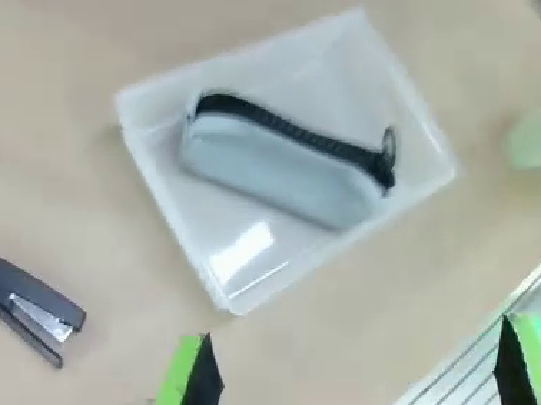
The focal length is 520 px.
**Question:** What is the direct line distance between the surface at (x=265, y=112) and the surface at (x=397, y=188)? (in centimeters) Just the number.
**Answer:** 15.9

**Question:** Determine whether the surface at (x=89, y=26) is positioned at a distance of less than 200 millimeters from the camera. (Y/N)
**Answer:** N

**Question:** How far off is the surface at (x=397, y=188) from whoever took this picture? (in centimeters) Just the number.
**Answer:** 51.5

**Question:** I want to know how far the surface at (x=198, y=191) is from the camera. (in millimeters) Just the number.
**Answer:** 510

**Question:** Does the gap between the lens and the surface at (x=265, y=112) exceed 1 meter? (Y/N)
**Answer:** N

